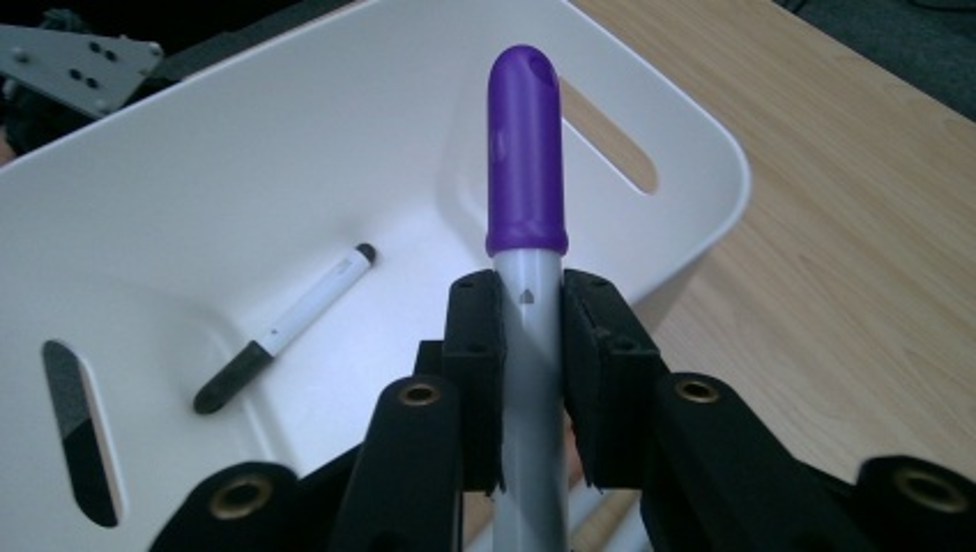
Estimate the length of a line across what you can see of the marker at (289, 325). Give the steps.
Actual span ≈ 13.1 cm
Opposite edges: (196, 410), (373, 249)
Span in the image = √((373 − 196)² + (410 − 249)²) = 239 px
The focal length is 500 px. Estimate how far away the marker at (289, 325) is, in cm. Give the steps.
Depth = focal length × actual span / span in the image = 500 × 13.1 / 239 = 27.4 cm
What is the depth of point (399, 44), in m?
0.246
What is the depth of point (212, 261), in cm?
27.3
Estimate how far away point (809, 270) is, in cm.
30.8
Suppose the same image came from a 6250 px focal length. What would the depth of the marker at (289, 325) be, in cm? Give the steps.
Depth = focal length × actual span / span in the image = 6250 × 13.1 / 239 = 342.6 cm
